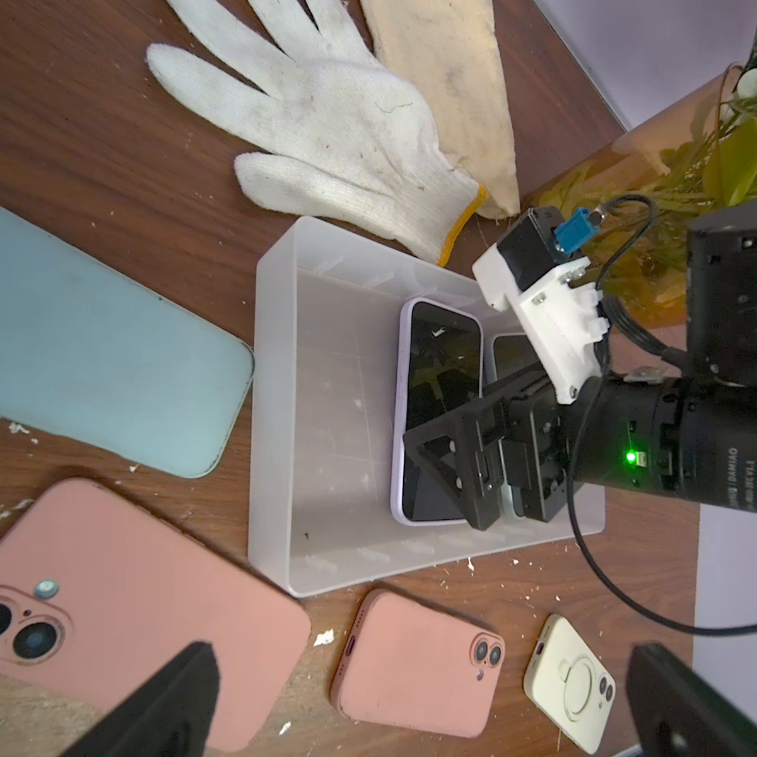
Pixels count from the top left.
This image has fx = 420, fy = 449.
**Along the gripper's pointing direction, how far is the fingertip plane from the lilac case at 434,392? [centimetres] Format: JSON**
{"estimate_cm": 22.4}

**how far till the fingertips are even with the light-blue phone at 26,315
[centimetres] Format: JSON**
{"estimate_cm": 11.5}

**The lilac case at 434,392 sits on which side of the fingers, left or right? Format: JSON**
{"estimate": "right"}

**For a straight-on approach to the light-blue phone at 26,315, what lateral and vertical repositioning does the gripper need first? [centimetres] Format: JSON Count right and up as positive.**
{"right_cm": -16.7, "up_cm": 3.7}

